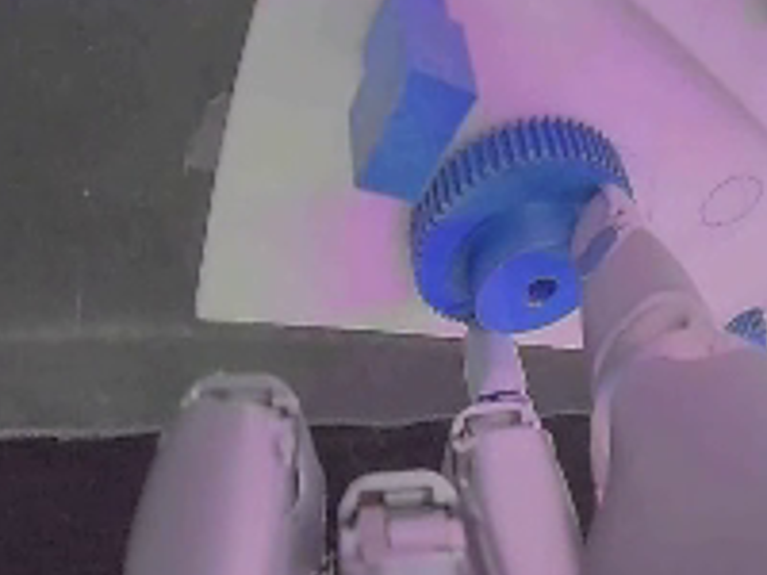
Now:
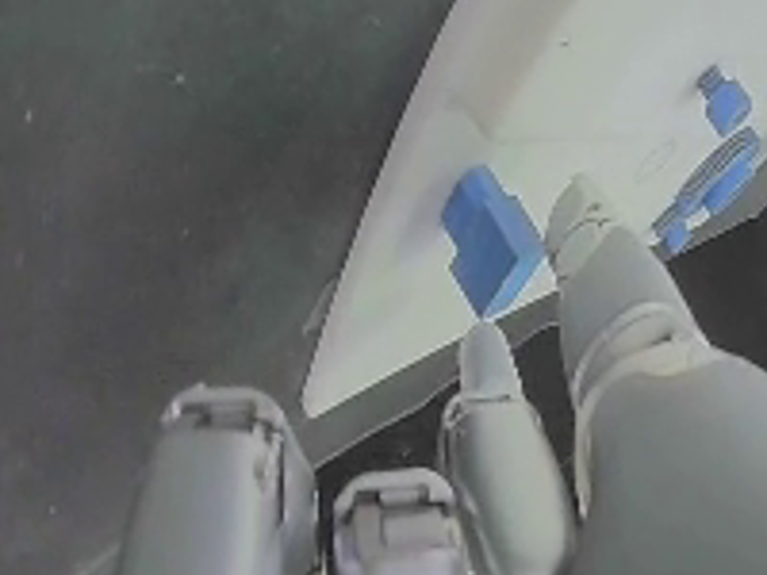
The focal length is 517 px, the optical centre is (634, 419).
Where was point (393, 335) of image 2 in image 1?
[337, 257]
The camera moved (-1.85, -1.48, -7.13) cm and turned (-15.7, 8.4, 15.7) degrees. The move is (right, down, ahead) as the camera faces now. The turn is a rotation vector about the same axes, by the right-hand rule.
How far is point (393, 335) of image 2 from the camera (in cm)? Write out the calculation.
Match in image 1: (337, 257)
Lens distortion: too large to triangulate
Estimated depth ≈ 16.5 cm
